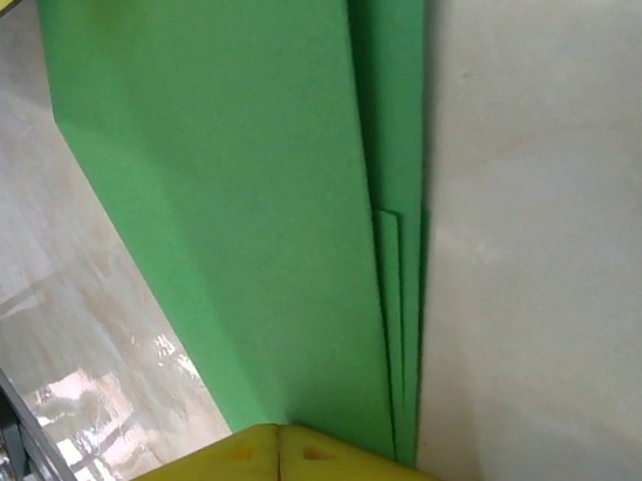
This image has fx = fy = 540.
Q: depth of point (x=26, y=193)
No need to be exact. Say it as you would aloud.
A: sixteen centimetres
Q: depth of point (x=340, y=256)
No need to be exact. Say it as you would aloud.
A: seven centimetres
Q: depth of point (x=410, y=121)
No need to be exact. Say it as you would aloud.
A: six centimetres
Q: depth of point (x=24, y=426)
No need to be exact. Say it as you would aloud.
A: twenty-nine centimetres
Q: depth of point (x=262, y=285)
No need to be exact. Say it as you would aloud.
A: eight centimetres
